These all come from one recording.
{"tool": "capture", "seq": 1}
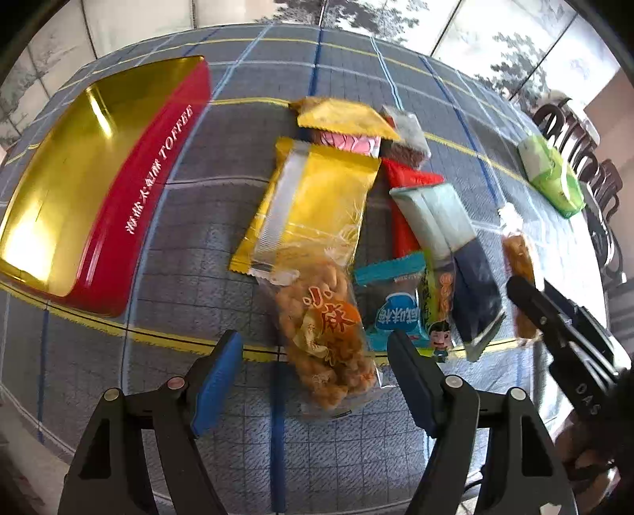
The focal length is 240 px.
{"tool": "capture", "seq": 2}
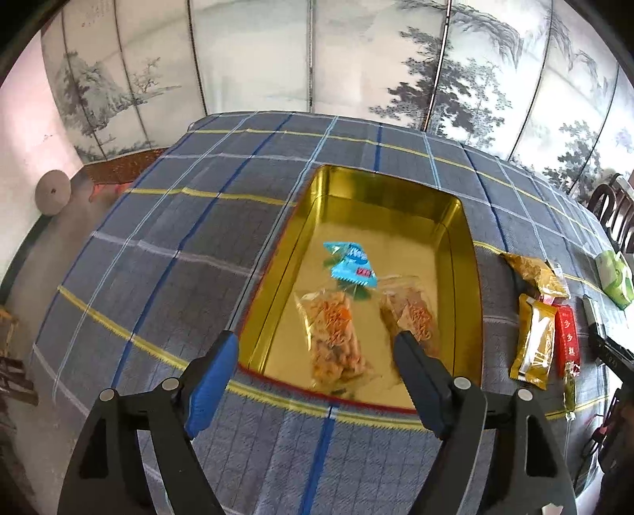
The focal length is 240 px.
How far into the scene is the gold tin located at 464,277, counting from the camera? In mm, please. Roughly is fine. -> about 210 mm
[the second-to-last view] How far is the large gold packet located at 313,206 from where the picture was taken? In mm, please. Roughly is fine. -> about 141 mm
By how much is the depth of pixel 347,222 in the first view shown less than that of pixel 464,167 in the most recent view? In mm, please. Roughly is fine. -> 241 mm
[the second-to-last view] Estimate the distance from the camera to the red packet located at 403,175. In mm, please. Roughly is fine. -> about 172 mm
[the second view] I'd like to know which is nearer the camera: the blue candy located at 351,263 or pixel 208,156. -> the blue candy located at 351,263
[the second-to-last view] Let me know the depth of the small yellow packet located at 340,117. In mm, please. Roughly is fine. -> about 144 mm
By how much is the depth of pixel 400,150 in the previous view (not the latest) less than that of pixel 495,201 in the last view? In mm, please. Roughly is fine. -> 160 mm
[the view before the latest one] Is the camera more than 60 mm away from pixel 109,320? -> yep
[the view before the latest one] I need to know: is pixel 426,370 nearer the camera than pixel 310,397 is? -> yep
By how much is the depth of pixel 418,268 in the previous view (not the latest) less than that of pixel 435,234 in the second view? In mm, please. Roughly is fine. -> 145 mm
